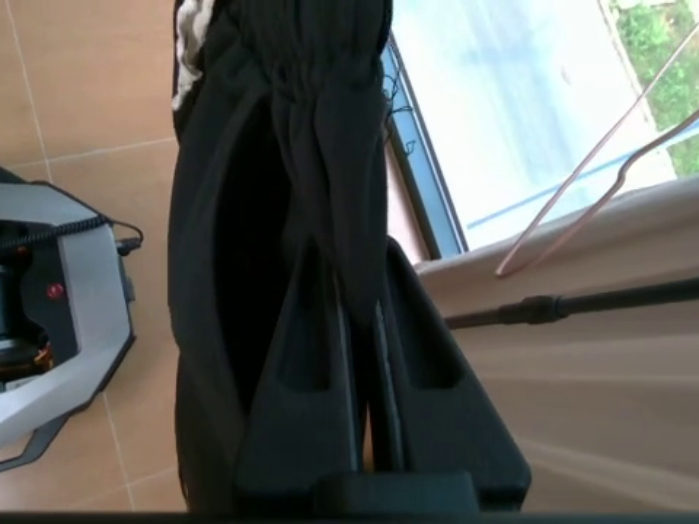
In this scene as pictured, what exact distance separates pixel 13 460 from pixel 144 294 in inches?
18.14

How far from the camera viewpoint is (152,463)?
1.124 m

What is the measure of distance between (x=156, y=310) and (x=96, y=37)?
29.93 inches

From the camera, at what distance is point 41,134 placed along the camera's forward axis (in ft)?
3.710

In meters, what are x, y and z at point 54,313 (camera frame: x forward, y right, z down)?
(0.892, -0.590, 0.103)

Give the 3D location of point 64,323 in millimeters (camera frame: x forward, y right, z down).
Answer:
(895, -571, 124)

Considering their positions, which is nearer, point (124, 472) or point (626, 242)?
point (626, 242)

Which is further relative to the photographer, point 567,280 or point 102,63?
point 102,63

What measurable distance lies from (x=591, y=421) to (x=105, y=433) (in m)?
1.060

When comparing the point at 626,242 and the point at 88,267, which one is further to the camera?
the point at 88,267

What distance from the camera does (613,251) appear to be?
2.304 ft

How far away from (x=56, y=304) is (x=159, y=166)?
0.479 m

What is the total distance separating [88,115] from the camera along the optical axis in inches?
46.17

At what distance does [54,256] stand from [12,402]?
0.289 meters

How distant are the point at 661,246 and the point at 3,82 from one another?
1.446 meters

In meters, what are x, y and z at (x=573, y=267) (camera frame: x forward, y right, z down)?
(0.779, 0.357, 0.008)

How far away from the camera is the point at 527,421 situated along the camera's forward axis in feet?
3.190

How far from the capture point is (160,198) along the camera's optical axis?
3.979 feet

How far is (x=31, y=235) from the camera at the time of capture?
0.899m

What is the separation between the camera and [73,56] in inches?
46.51

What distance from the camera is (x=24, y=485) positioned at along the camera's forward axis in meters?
1.030
